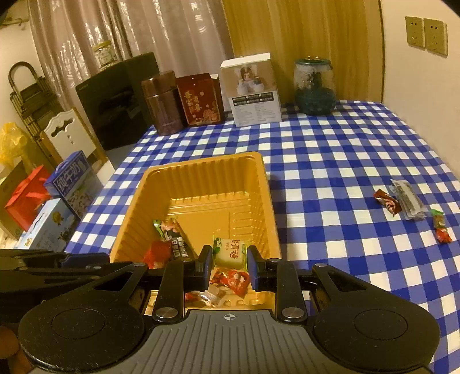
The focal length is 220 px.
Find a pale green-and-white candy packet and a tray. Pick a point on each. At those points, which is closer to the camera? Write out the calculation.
Pale green-and-white candy packet: pixel (230, 253), depth ≈ 14.4 cm
Tray: pixel (201, 164), depth ≈ 37.0 cm
Compare the depths: 14.4 < 37.0
Closer: pale green-and-white candy packet
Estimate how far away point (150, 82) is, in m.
0.536
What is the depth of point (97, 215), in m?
0.418
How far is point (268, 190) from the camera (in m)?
0.287
